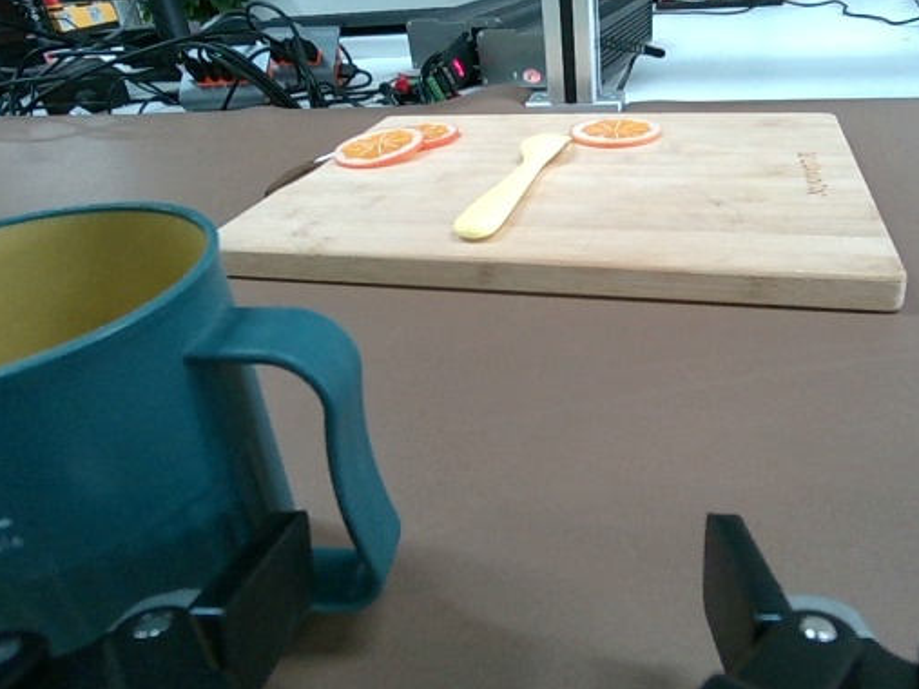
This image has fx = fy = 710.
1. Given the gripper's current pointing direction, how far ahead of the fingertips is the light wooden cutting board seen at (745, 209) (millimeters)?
Roughly 186 millimeters ahead of the tips.
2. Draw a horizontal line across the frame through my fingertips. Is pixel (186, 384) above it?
Yes.
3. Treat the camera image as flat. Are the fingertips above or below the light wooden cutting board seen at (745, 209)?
In the camera image, the fingertips are below the light wooden cutting board seen at (745, 209).
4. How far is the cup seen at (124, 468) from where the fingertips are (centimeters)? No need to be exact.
8 centimeters from the fingertips.
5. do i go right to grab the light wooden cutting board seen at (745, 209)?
Yes
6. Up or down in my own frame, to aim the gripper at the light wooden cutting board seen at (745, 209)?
It's up in the gripper's frame.
